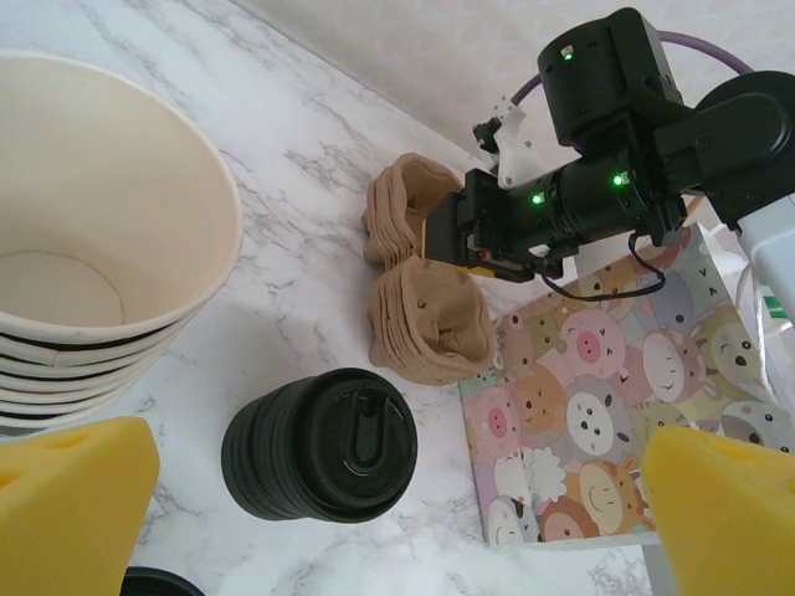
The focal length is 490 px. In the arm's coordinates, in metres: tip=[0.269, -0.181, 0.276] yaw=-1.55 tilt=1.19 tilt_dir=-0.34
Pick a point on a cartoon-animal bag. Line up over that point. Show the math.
Cartoon-animal bag: pixel (586, 378)
Where the gripper would land: (82, 528)
Offset right in the image ≈ 0.304 m
Offset up in the image ≈ 0.127 m
Image right, in the arm's axes = (cos(yaw), sin(yaw)) = (cos(-1.55), sin(-1.55)) = (0.021, -1.000)
Image up, in the arm's axes = (-sin(yaw), cos(yaw)) = (1.000, 0.021)
Move = offset right × image right + offset up × image up = 0.304 × (0.021, -1.000) + 0.127 × (1.000, 0.021) = (0.133, -0.301) m
New position = tip + move = (0.269, -0.181) + (0.133, -0.301) = (0.402, -0.482) m
Length of the move = √(0.133² + (-0.301)²) = 0.329 m
Lined up to begin with (within 0.02 m)? 0.329 ≥ 0.02, so no
